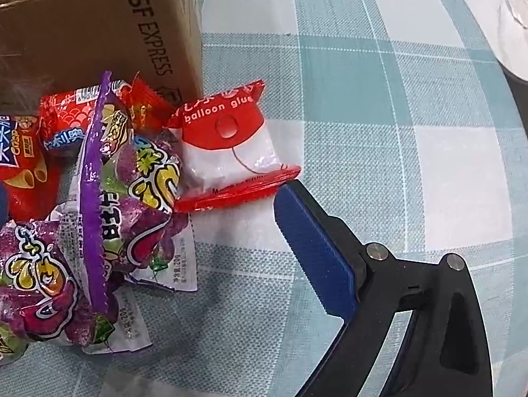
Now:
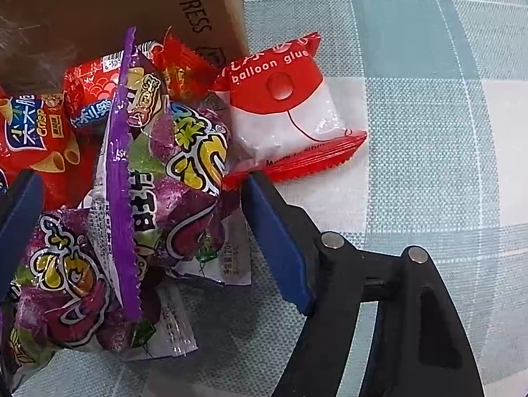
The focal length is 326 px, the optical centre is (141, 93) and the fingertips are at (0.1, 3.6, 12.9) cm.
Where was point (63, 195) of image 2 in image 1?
[31, 209]
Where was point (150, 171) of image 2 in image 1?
[116, 191]
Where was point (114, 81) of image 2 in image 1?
[86, 113]
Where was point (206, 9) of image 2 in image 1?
[169, 56]
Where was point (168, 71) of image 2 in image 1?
[133, 108]
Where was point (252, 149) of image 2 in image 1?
[199, 178]
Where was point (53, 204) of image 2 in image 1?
[22, 217]
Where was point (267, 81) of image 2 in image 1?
[216, 122]
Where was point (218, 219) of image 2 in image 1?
[169, 235]
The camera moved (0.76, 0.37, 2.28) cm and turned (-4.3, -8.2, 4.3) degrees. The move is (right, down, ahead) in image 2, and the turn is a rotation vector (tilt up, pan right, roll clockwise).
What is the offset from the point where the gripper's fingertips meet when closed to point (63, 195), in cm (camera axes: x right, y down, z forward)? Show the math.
In image 1: (31, 209)
Lens distortion: too large to triangulate
Depth by eye ≈ 15.1 cm
Right of the camera ≈ -3.8 cm
Down from the camera ≈ 5.0 cm
From the fingertips = (right, down, depth) - fingertips = (-3.8, 5.0, 15.1) - (0.1, 3.6, 12.9) = (-3.9, 1.4, 2.2) cm
Between the fingers? no
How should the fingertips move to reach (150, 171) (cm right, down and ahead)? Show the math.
In image 1: (116, 191)
Lens distortion: small
Corrected for the turn = (116, 191) rotated by (4.3, 8.2, -4.3) degrees = (169, 165)
Disparity in x = 169 - 150 = 19 px
Pixels from centre = 169 - 141 = 28 px
Depth = (focal length * move right - pixels from centre * move ahead) / disparity = (326 * 0.76 - 28 * 2.28) / 19 = (247.76 - 63.84) / 19 = 183.92 / 19 = 9.7 cm
Right of the camera = (x - centre x) * depth / focal length = (150 - 141) * 9.7 / 326 = 0.3 cm
Down from the camera = (y - centre y) * depth / focal length = (171 - 93) * 9.7 / 326 = 2.3 cm
From the fingertips = (right, down, depth) - fingertips = (0.3, 2.3, 9.7) - (0.1, 3.6, 12.9) = (0.2, -1.3, -3.2) cm
Between the fingers? no
